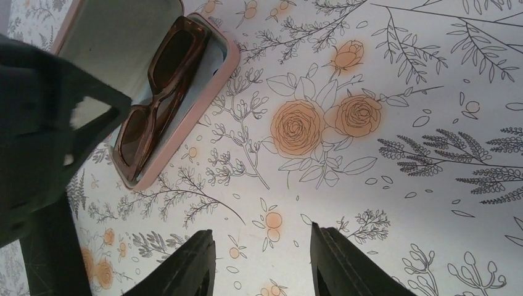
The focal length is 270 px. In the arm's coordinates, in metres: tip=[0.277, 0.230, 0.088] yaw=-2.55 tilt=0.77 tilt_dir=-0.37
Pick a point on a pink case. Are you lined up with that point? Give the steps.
Pink case: pixel (79, 55)
Spot straight below the gripper: (332, 223)
Error right in the image ~ -0.177 m
Error up in the image ~ 0.130 m
Image right, in the arm's axes = (cos(yaw), sin(yaw)) = (cos(-2.55), sin(-2.55)) = (-0.830, -0.558)
Image up, in the arm's axes = (-sin(yaw), cos(yaw)) = (0.558, -0.830)
Move = error right * image right + error up * image up = -0.177 * (-0.830, -0.558) + 0.130 * (0.558, -0.830) = (0.219, -0.009) m
New position = tip + move = (0.277, 0.230) + (0.219, -0.009) = (0.496, 0.221) m
Length of the move = sqrt(0.219**2 + (-0.009)**2) = 0.219 m
Lined up (within 0.02 m)? 0.219 >= 0.02, so no
